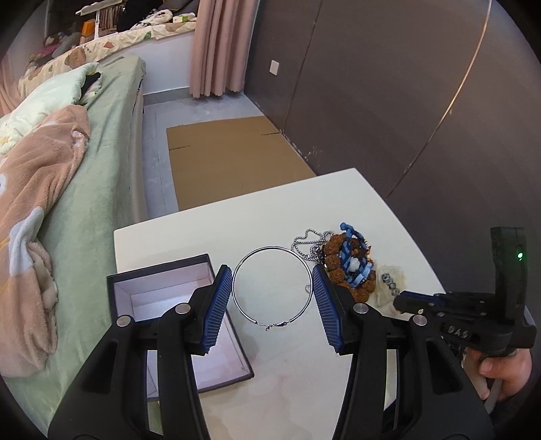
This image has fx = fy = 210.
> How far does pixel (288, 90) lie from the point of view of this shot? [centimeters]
105.0 cm
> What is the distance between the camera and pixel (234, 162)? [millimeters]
1012 mm
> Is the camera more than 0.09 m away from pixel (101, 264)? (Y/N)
Y
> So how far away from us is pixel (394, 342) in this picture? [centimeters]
5.9 cm
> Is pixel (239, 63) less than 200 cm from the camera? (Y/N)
Y
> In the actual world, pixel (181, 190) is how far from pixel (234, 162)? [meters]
0.305 m
